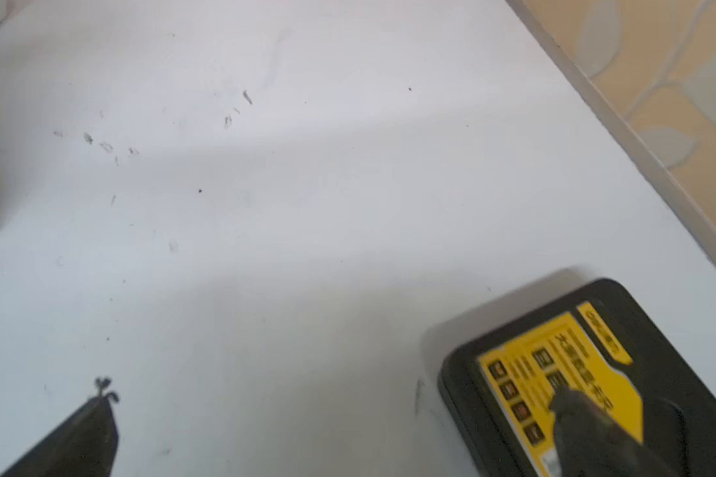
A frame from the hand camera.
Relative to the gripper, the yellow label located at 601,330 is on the right.
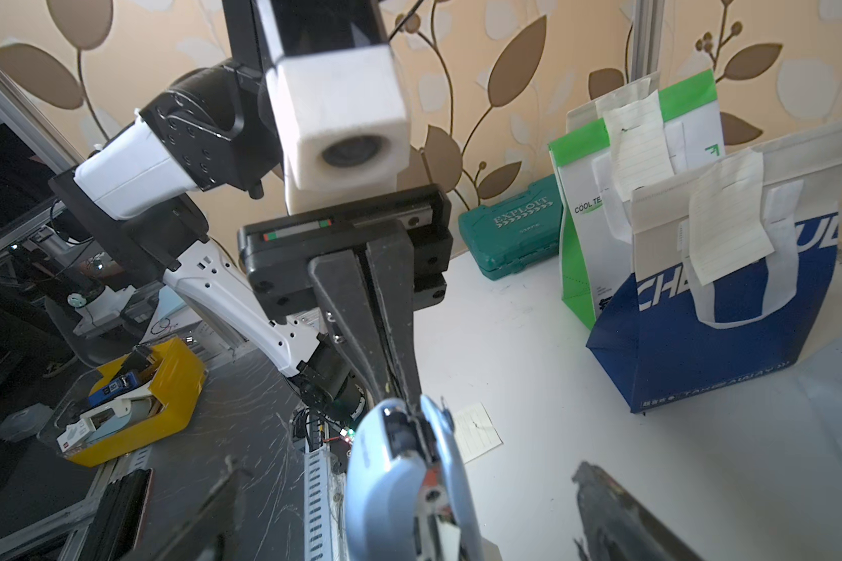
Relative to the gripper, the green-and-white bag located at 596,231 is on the right.
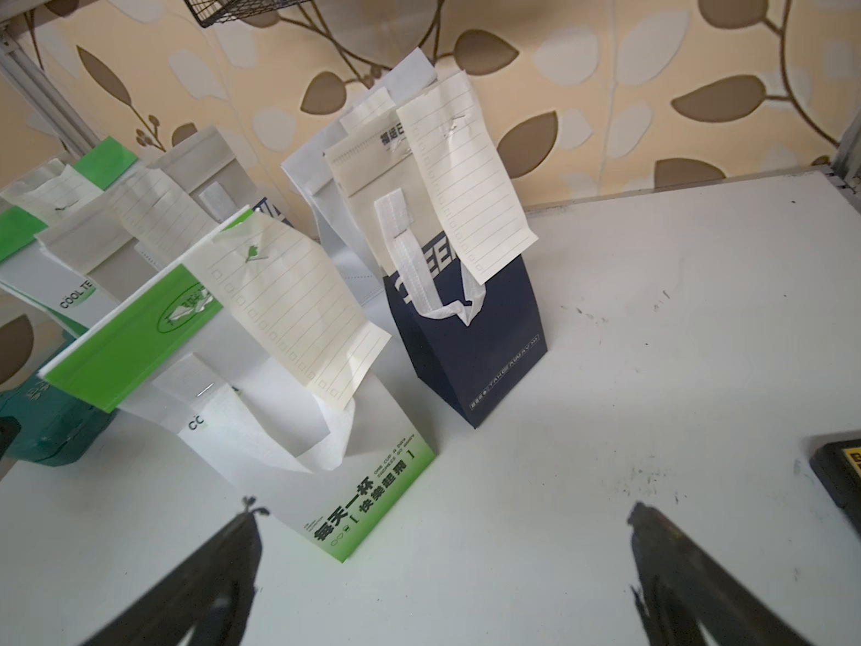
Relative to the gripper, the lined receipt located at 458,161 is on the right.
